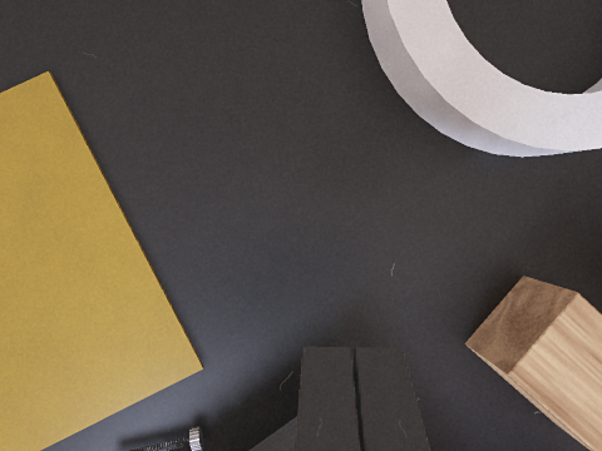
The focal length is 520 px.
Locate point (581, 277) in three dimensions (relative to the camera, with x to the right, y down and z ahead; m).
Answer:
(0.092, 0.017, 0.169)

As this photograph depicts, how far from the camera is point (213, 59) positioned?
0.154 metres

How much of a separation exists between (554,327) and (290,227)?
0.079m

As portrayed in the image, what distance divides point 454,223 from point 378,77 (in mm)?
52

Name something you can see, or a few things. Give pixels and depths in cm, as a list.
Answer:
- tile (21, 283): 15.1 cm
- bolt (188, 441): 15.6 cm
- block (575, 366): 13.9 cm

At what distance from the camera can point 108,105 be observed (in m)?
0.152

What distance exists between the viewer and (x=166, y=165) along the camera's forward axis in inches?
6.10

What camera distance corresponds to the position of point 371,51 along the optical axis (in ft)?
0.519

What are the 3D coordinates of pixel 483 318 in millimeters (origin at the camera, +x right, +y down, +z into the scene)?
(59, 30, 167)

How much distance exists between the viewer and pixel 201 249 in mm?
157

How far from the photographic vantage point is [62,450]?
0.516ft

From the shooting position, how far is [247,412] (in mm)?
162

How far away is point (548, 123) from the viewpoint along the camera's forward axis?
140 millimetres

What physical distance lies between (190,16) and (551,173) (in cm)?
12.3
